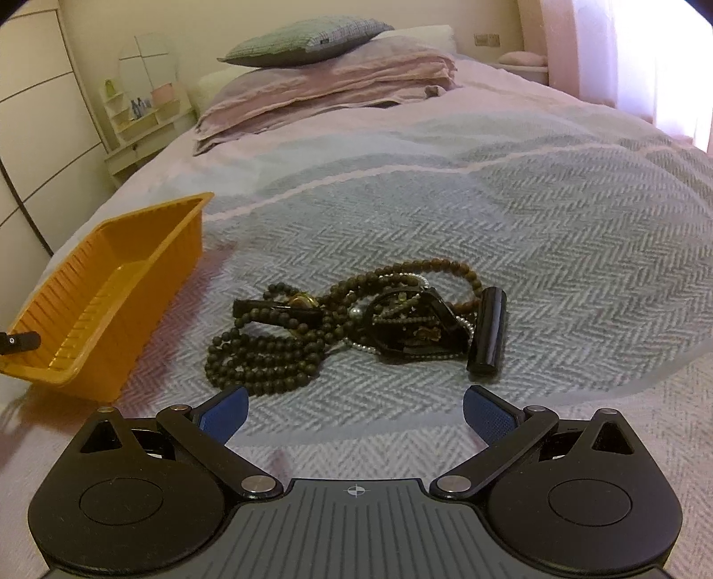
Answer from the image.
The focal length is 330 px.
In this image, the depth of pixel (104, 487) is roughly 1.8in.
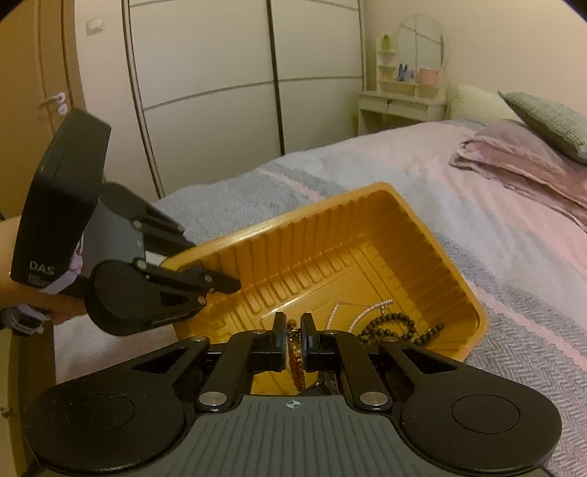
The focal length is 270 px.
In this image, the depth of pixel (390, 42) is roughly 61.4in.
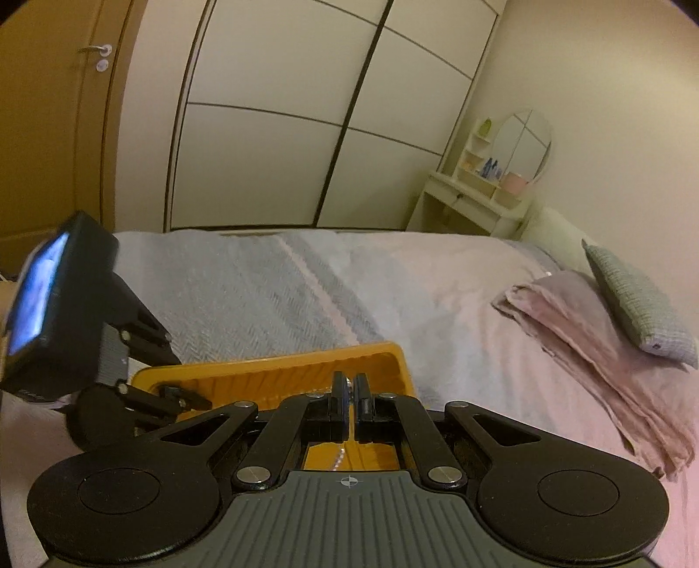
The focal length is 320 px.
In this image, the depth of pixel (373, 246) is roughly 32.7in.
